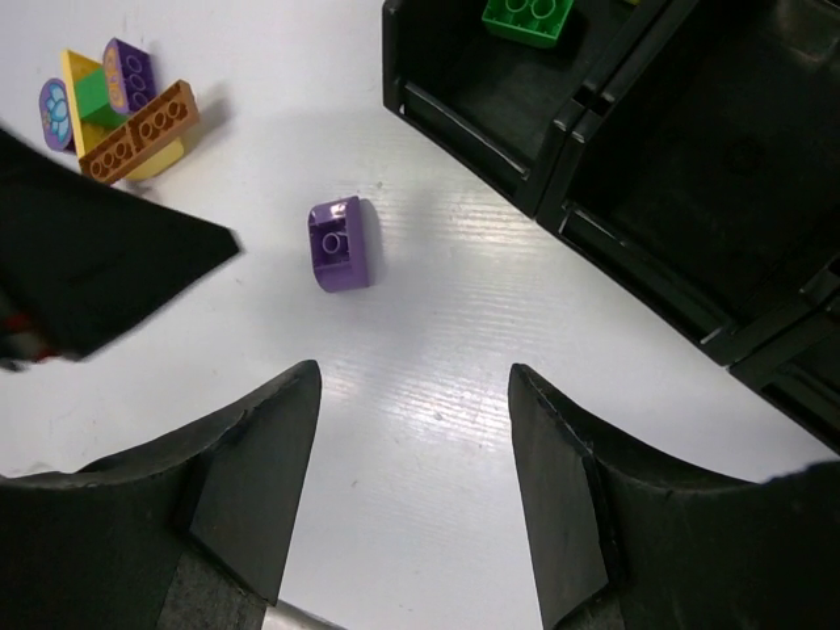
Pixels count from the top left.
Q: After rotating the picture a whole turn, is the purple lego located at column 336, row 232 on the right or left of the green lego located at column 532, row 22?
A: Left.
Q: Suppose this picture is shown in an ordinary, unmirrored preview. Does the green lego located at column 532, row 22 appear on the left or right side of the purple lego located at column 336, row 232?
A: Right.
